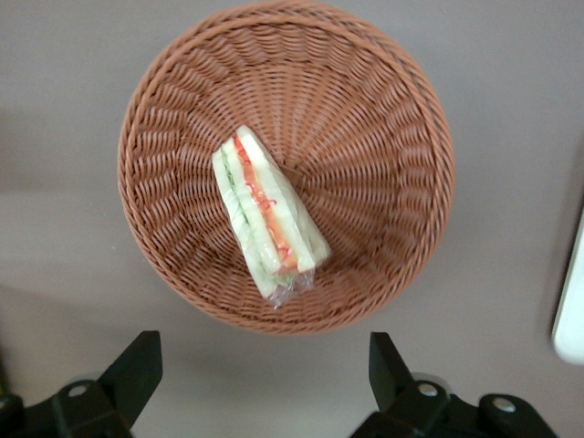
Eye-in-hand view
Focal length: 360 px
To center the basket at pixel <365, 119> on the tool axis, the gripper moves 79 mm right and 120 mm up.
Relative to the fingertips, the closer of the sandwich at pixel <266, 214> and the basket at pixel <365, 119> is the sandwich.
